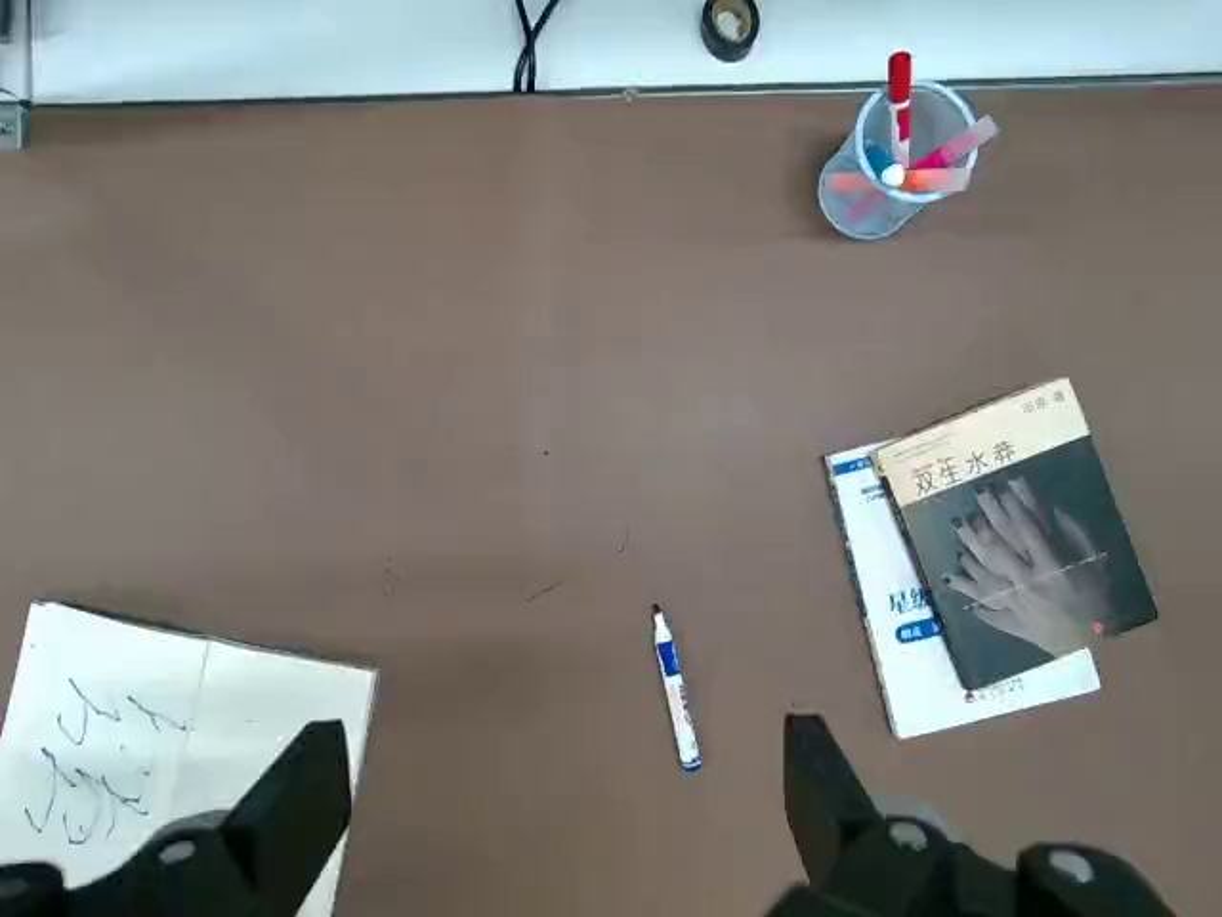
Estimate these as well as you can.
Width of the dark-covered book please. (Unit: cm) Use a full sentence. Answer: The estimated width of the dark-covered book is 16.2 centimeters.
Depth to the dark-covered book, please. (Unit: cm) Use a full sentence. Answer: The camera sees the dark-covered book at a depth of 58.5 centimeters.
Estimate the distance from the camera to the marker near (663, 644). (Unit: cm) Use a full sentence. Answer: Looking through the camera, the marker near (663, 644) is about 60.0 centimeters away.
